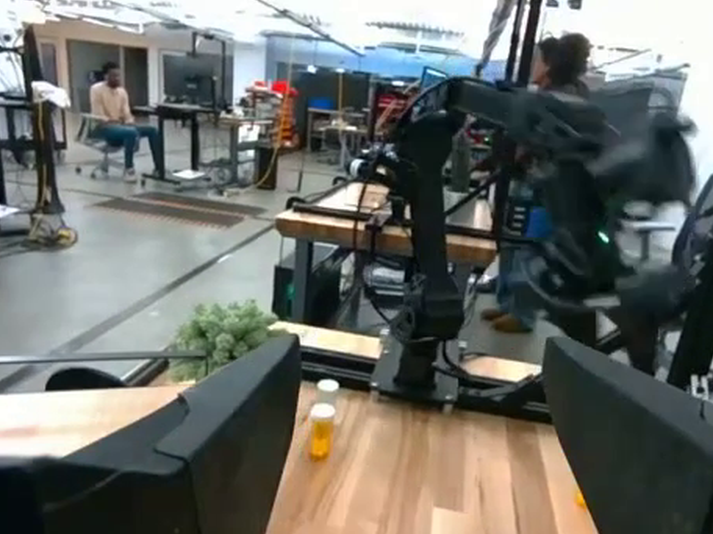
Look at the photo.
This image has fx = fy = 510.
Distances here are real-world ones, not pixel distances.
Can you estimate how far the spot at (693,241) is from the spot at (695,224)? 9.0 centimeters
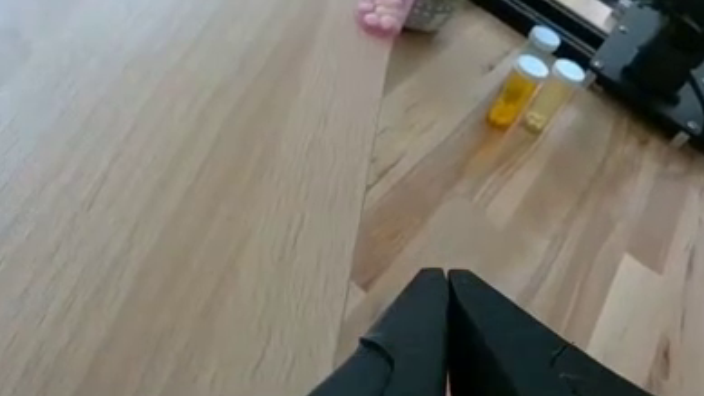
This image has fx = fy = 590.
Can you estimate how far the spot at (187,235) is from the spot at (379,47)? 12.5 centimeters
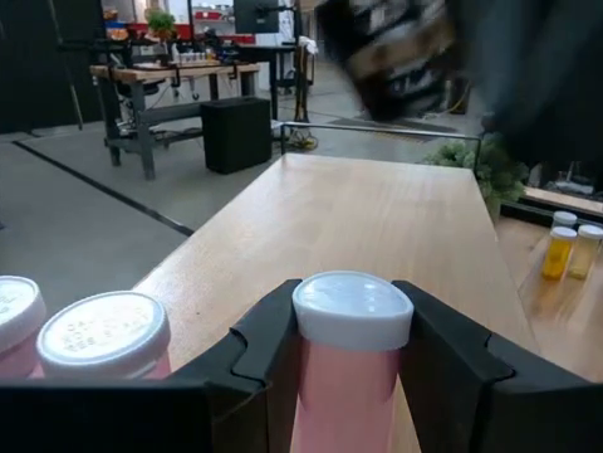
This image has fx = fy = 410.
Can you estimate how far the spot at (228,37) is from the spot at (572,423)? 438.3 centimeters
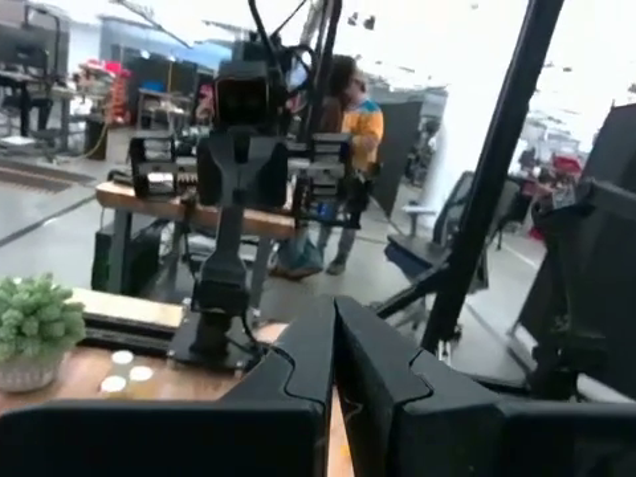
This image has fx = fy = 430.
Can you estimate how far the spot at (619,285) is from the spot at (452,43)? 317.7 centimeters
